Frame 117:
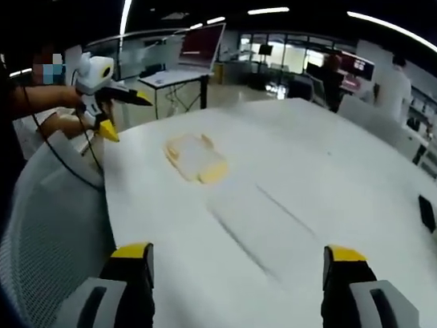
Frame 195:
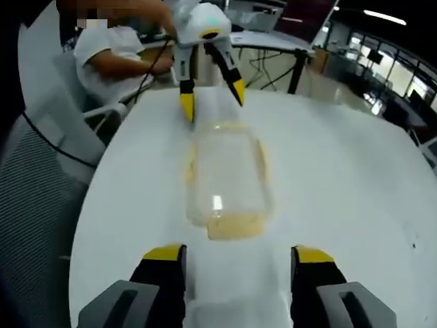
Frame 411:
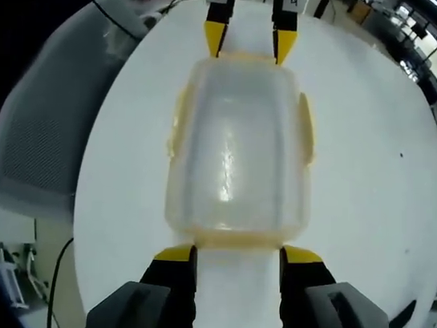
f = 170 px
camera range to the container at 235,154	19.6 centimeters
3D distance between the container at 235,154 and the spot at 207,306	18.7 centimeters
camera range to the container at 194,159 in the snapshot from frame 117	39.8 centimeters
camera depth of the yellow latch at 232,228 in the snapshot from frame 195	18.4 centimeters
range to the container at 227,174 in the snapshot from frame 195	23.6 centimeters
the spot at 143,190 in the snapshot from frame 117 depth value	31.7 centimeters
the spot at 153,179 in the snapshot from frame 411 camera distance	19.0 centimeters
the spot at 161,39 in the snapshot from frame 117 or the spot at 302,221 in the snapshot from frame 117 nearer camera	the spot at 302,221 in the snapshot from frame 117
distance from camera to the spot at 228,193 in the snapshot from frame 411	18.2 centimeters
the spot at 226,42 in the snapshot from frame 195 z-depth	21.9 centimeters
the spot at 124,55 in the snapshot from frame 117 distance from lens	368.9 centimeters
